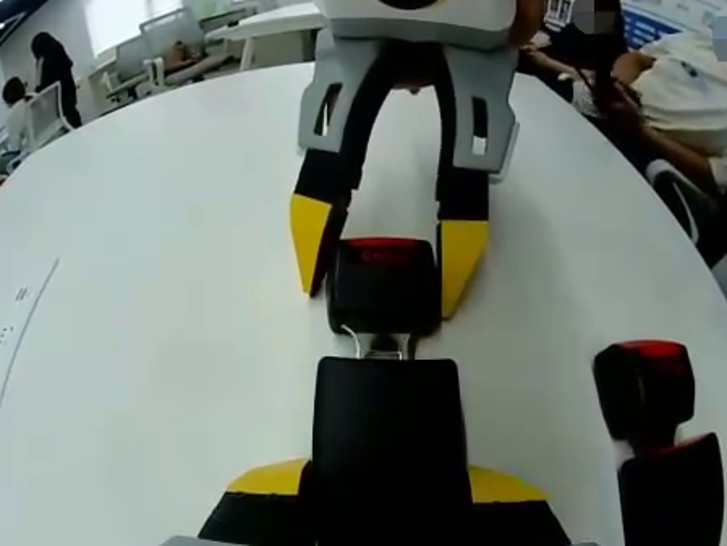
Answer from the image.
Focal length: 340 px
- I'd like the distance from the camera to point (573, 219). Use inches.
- 8.5in.
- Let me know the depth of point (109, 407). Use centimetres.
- 12.9cm.
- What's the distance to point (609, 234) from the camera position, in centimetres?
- 20.7cm.
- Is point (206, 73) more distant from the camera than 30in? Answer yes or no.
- Yes.
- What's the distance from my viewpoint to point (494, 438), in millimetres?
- 121mm.
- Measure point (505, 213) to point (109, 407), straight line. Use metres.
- 0.263m.
